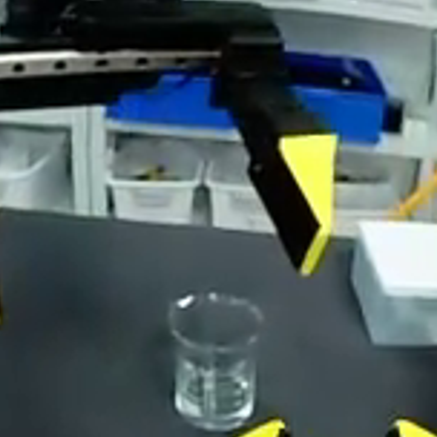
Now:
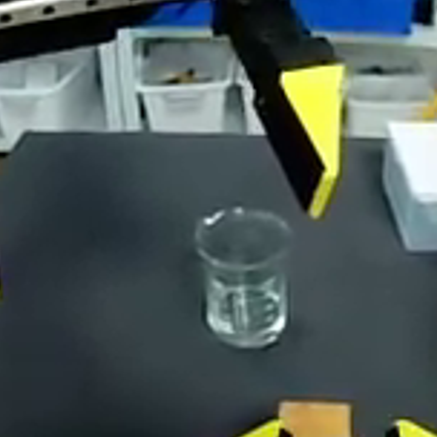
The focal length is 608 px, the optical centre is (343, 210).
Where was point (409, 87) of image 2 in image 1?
[376, 196]
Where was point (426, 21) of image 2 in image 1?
[395, 130]
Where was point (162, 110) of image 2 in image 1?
[130, 203]
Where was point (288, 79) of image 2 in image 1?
[287, 144]
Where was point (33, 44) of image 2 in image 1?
[40, 97]
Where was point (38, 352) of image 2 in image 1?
[4, 420]
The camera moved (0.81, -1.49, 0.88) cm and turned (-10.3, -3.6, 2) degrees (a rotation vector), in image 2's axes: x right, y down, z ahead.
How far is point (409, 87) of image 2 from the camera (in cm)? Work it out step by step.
Same point in image 1: (376, 196)
Lens distortion: small
With the camera's turn undone = (376, 196) rotated by (10.3, 3.6, -2) degrees = (413, 83)
Parallax in x = 413 - 409 = 4 px, too small to triangulate
Estimated depth ≈ 219.3 cm
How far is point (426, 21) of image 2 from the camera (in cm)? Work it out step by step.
Same point in image 1: (395, 130)
Lens distortion: too large to triangulate
Estimated depth ≈ 186.5 cm
